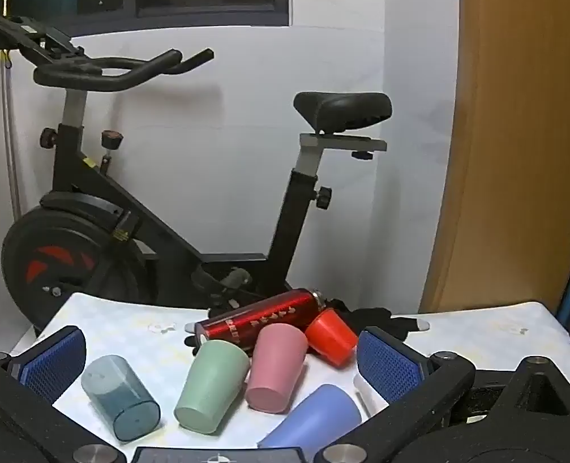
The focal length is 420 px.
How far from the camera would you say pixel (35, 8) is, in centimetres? around 110.2 centimetres
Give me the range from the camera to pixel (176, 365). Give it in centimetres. around 54.9 centimetres
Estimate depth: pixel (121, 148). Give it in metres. around 1.230 metres
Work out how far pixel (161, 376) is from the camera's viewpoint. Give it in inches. around 20.9 inches
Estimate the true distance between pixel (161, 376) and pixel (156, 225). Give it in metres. around 0.566 metres
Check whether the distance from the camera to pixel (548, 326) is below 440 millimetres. no
